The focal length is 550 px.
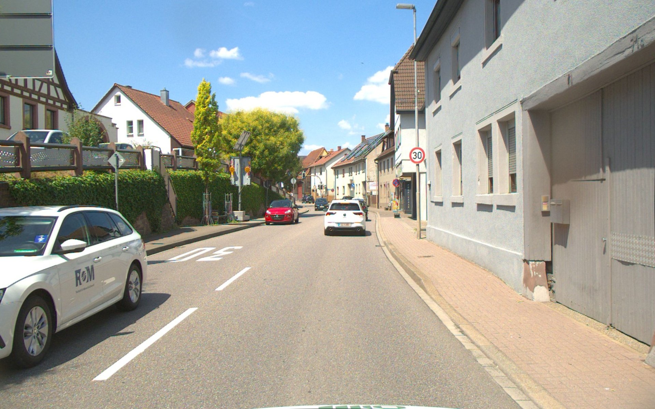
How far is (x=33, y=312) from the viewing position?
5.15 meters

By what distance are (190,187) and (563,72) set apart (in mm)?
25019

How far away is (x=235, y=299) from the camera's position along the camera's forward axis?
336 inches

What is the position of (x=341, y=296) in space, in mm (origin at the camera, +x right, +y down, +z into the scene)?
(145, 1477, 8991)

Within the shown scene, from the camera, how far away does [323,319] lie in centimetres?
734

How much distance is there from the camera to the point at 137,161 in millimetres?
22462

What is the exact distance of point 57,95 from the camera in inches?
1292

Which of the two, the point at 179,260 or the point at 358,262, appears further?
the point at 179,260

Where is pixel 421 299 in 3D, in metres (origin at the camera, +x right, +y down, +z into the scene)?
(1.41, 1.49, 8.73)

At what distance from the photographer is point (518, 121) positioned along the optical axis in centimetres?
901

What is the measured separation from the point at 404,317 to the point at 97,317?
384 centimetres

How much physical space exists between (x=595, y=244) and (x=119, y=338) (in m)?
5.97

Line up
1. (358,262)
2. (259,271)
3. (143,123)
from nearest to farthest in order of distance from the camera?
(259,271)
(358,262)
(143,123)

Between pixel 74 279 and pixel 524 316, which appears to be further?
pixel 524 316

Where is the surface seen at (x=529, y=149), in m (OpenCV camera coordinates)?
(3.04, -0.77, 8.52)

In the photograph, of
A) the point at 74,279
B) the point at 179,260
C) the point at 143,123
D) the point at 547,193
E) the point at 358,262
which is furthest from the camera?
the point at 143,123

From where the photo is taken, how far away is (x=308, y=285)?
1010cm

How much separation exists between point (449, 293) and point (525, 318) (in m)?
2.02

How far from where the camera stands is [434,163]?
17.3 meters

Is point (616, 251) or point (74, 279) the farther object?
point (616, 251)

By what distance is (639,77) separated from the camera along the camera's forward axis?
597 cm

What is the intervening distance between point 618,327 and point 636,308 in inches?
15.7

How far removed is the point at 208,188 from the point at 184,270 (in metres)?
20.4
